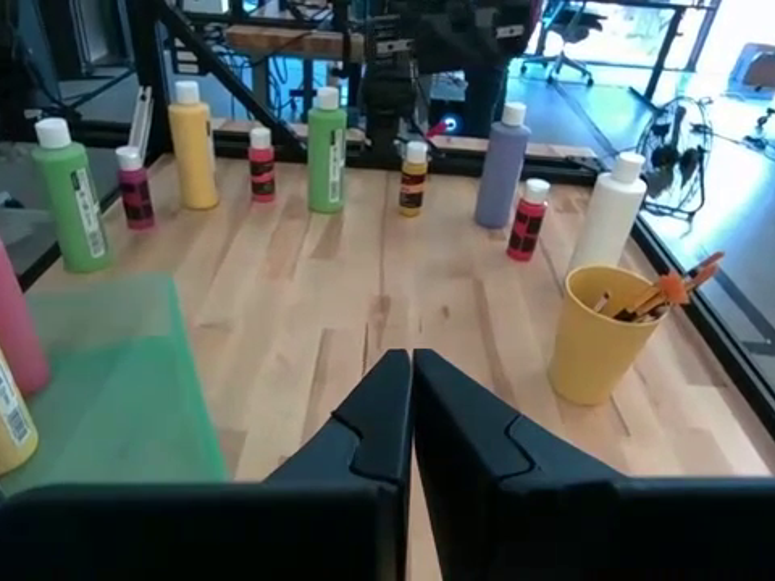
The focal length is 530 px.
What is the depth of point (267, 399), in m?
0.45
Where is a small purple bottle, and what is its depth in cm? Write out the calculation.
Location: (509, 134)
Opposite edges: (489, 228), (516, 102)
Span in the image = √((516 - 489)² + (228 - 102)²) = 129 px
Actual span ≈ 16.8 cm
Distance = focal length · actual span / span in the image = 530 · 16.8 / 129 = 69.0 cm
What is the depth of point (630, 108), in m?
3.98
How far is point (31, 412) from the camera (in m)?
0.42
